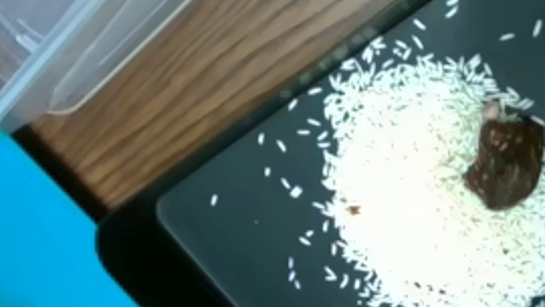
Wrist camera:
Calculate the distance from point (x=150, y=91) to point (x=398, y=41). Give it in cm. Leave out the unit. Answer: 12.8
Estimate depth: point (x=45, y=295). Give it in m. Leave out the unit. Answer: 0.418
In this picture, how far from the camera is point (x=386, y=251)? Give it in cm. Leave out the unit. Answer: 32.7
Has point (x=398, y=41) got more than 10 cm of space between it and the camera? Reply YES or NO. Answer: YES.
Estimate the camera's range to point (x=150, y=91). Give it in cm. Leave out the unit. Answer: 34.3
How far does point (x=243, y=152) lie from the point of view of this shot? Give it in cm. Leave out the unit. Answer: 33.5
